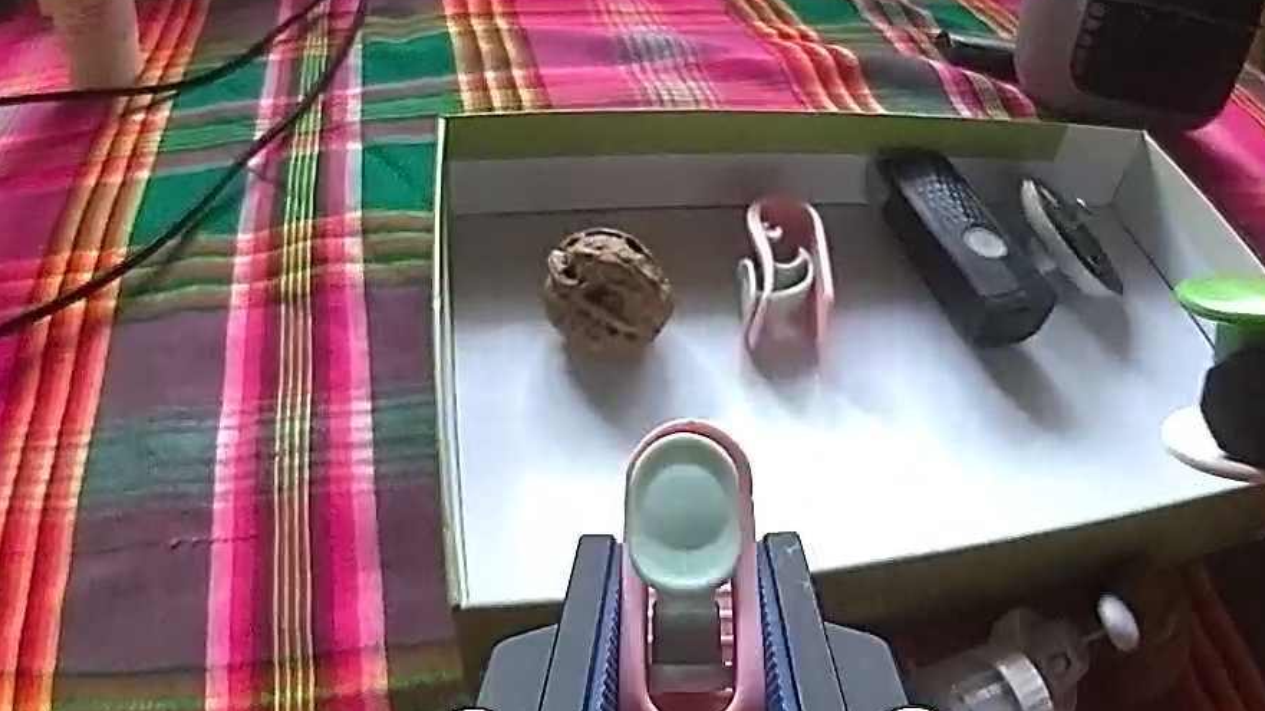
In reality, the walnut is 1 inch wide.
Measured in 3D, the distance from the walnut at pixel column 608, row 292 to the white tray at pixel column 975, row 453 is 4 inches.
